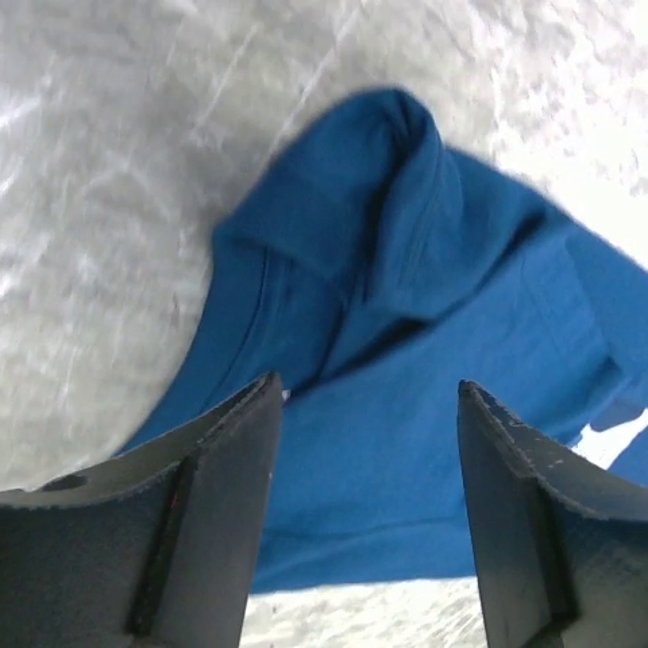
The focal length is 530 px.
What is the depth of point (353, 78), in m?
0.171
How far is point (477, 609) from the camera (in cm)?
46.6
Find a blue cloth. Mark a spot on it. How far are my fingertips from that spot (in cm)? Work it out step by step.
Where the fingertips would meet: pixel (368, 390), depth ≈ 14.9 cm
Blue cloth: pixel (389, 270), depth ≈ 18.3 cm
Forward = object depth - fingertip depth = 18.3 - 14.9 = 3.4 cm
Right of the fingertips ≈ 0.6 cm
Down from the fingertips ≈ -3.7 cm
Distance = sqrt(forward^2 + right^2 + down^2) = sqrt(3.4^2 + 0.6^2 + (-3.7)^2) = 5.1 cm
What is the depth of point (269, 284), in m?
0.190
